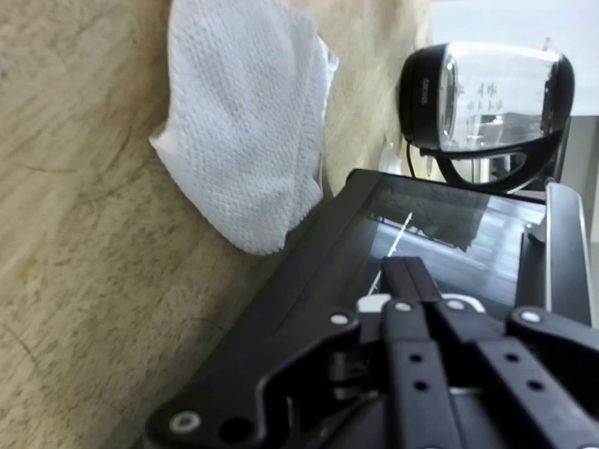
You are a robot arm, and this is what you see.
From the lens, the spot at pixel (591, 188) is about 367.7 centimeters away.
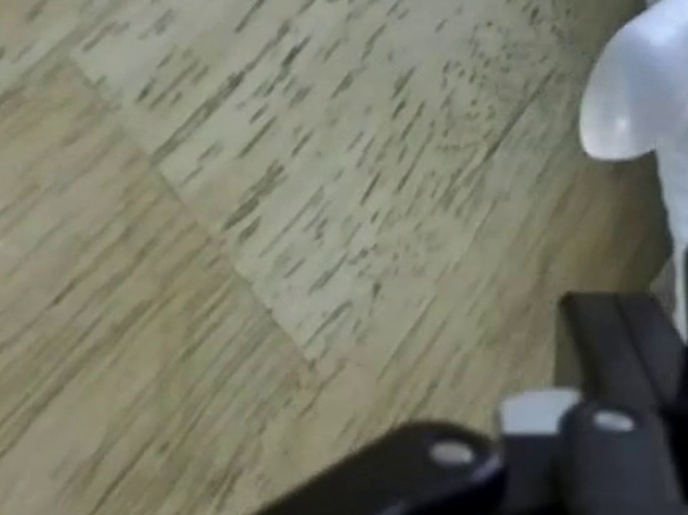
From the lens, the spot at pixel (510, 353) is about 21.3 centimeters away.
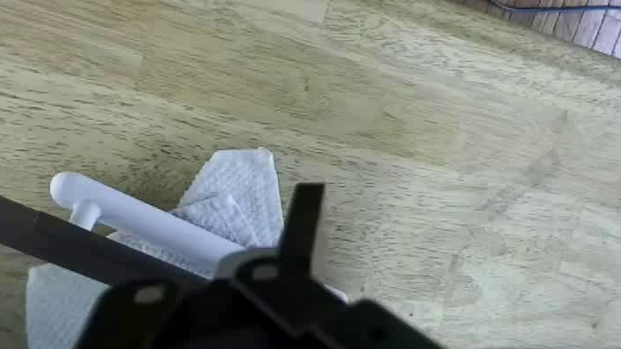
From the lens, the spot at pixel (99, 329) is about 10.5 centimeters away.
